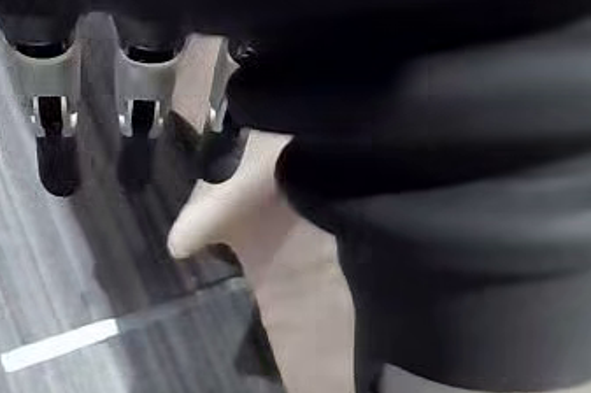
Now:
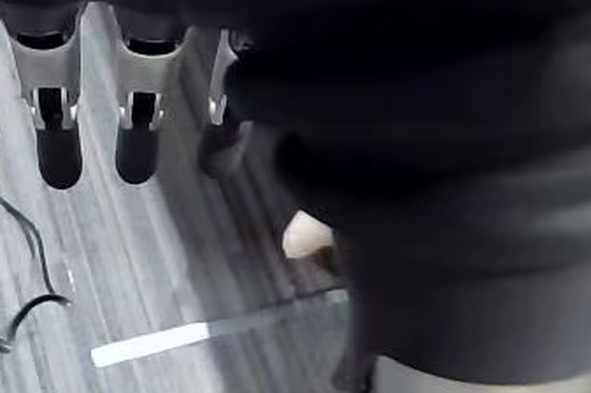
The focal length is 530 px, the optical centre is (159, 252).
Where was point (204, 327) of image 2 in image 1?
[112, 323]
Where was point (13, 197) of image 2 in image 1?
out of view
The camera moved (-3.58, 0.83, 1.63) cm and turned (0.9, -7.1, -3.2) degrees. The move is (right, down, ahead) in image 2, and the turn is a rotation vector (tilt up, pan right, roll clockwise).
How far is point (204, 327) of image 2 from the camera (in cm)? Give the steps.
In image 1: (112, 323)
Lens distortion: small
Without the rotation = (112, 323) rotated by (-0.9, 7.1, 3.2) degrees = (174, 330)
Parallax in x = 174 − 204 = -30 px
Pixels from centre = 174 − 159 = 15 px
Depth = (focal length × move right − pixels from centre × move ahead) / parallax = (530 × (-3.58) − 15 × 1.63) / (-30) = (-1897.4 − 24.45) / (-30) = -1921.85 / (-30) = 64.1 cm
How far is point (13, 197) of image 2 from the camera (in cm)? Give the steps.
In image 1: out of view, so can't triangulate
Depth by eye ≈ 67.3 cm
